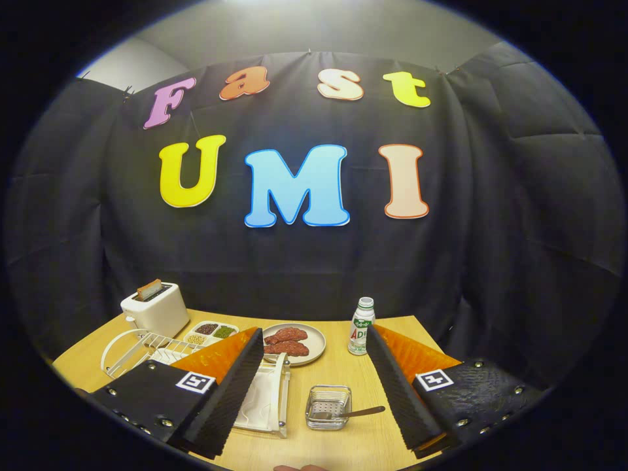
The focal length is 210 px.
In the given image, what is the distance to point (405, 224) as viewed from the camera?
68.6cm

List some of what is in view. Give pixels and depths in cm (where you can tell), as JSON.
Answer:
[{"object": "small clear basket", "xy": [328, 400]}, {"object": "wooden table", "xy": [350, 383], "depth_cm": 37.8}, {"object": "white toaster", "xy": [156, 311], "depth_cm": 45.3}, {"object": "small white bottle", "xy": [361, 328], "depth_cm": 46.3}, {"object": "white wire dish rack", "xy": [137, 350]}, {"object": "metal spoon", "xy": [359, 413]}]

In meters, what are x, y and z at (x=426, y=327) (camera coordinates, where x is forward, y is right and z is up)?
(0.751, 0.483, -0.448)

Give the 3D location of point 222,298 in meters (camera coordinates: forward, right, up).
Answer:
(0.732, -0.349, -0.272)

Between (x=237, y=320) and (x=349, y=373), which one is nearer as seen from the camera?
(x=349, y=373)

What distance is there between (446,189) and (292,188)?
0.559 metres

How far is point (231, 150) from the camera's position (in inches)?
26.51

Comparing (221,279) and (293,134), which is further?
(221,279)

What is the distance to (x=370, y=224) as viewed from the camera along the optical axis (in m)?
0.686

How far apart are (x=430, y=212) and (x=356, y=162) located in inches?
12.93

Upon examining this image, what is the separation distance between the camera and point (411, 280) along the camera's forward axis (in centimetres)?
70.9

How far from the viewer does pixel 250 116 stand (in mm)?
658

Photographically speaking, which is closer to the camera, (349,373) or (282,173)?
(349,373)

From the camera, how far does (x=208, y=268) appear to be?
720 millimetres

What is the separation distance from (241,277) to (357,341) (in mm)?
465

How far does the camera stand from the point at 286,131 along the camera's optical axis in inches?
26.04

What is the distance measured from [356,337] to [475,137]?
0.924m

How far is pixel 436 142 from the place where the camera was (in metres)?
0.644
